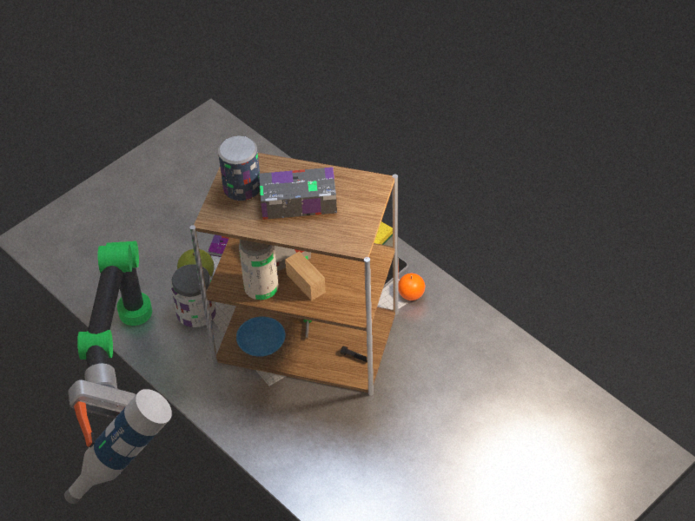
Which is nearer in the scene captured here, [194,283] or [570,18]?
[194,283]

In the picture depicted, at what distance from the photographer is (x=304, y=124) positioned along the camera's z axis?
4.42m

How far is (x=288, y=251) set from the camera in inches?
114.75

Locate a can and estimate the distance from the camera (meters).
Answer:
[239, 168], 2.686 meters

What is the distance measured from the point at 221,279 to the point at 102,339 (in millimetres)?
270

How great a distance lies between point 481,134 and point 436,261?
1.741 feet

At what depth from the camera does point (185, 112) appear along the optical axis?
14.679ft

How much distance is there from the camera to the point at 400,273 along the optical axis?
3185mm

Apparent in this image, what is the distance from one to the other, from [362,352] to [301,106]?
1.59 metres

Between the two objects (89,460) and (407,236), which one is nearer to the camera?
(89,460)

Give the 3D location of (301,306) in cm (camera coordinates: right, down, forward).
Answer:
(-9.3, 9.3, 285.7)

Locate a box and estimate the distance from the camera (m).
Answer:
[298,193], 2.698 m

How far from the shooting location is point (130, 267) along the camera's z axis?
288.6 cm

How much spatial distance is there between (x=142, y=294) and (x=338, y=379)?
48.2 cm

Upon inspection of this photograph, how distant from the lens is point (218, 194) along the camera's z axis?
277.4 cm

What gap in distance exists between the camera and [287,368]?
9.910 feet

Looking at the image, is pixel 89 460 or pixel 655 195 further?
pixel 655 195

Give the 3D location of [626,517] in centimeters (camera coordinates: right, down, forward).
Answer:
(54.2, 49.9, 277.9)

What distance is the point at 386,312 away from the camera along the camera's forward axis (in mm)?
3111
